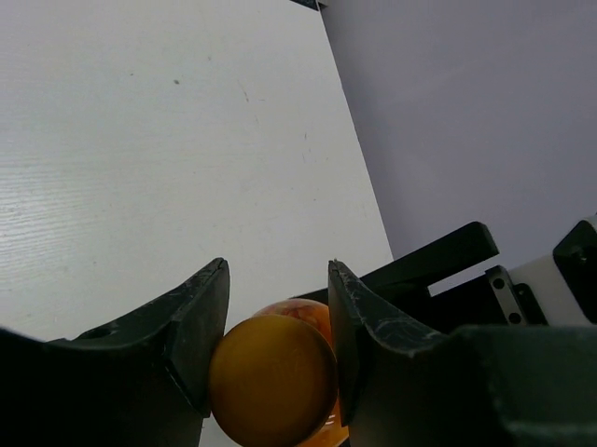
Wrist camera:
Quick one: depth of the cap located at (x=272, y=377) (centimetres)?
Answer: I'd say 10.2 centimetres.
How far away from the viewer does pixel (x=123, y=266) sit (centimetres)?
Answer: That's 35.8 centimetres.
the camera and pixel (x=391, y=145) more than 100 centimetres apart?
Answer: No
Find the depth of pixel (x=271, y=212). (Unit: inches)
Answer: Depth: 20.5 inches.
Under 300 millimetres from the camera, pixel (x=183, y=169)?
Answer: No
